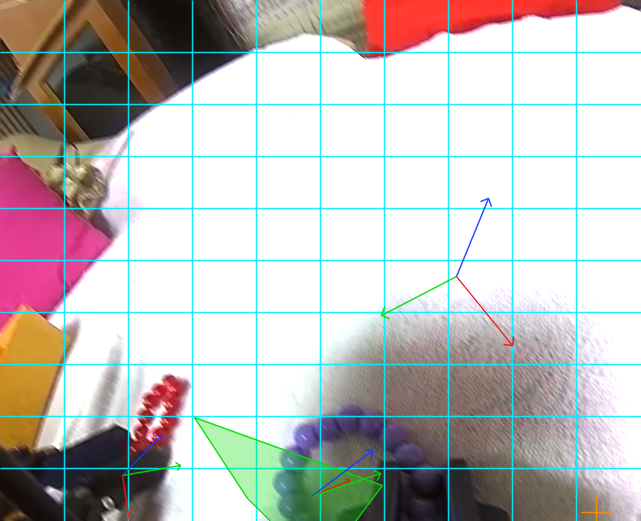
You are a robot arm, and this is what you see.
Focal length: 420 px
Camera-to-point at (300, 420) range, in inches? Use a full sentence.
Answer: Judging by eye, the point at (300, 420) is 6.0 inches from the camera.
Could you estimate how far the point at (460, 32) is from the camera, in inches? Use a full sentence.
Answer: From where the picture was taken, the point at (460, 32) is about 21.0 inches away.
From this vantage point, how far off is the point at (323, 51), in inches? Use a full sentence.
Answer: From the lens, the point at (323, 51) is about 21.6 inches away.
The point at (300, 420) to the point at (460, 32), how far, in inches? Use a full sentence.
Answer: The distance of the point at (300, 420) from the point at (460, 32) is about 23.2 inches.
